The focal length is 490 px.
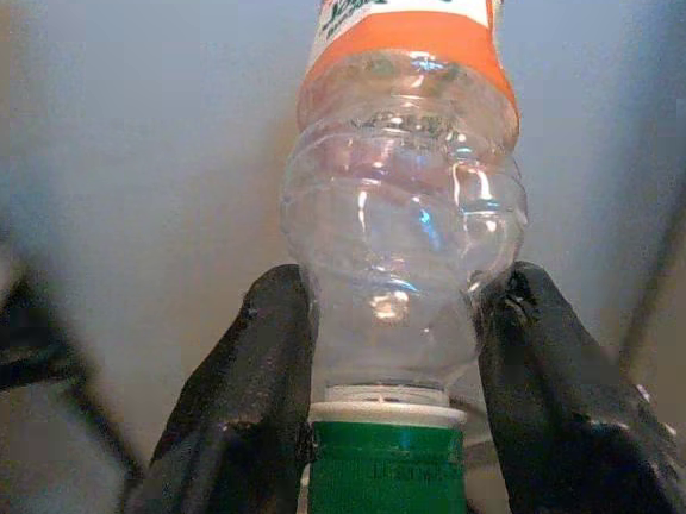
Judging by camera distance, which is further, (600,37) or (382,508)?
(600,37)

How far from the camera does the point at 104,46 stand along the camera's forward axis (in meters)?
0.371

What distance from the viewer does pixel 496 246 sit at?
8.7cm

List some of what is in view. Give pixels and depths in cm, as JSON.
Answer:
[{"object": "green cap", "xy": [384, 476], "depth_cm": 7.7}]

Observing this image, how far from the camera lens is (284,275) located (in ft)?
0.308

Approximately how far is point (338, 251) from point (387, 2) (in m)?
0.065

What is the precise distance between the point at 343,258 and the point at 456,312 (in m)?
0.022

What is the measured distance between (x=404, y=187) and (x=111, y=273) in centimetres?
46.9

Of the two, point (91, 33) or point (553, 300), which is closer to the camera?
point (553, 300)

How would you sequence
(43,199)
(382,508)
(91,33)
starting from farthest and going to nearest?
(43,199) → (91,33) → (382,508)

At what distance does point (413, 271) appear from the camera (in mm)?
83

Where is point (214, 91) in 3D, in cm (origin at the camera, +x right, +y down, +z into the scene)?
(-10.7, -13.9, 40.5)

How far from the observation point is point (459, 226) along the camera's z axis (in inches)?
3.40

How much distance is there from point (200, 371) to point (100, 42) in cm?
38.6

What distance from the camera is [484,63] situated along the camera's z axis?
10.8 cm

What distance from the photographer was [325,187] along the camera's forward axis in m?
0.090

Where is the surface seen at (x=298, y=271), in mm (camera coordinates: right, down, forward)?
(-8, 3, 93)

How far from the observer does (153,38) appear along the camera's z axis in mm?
374
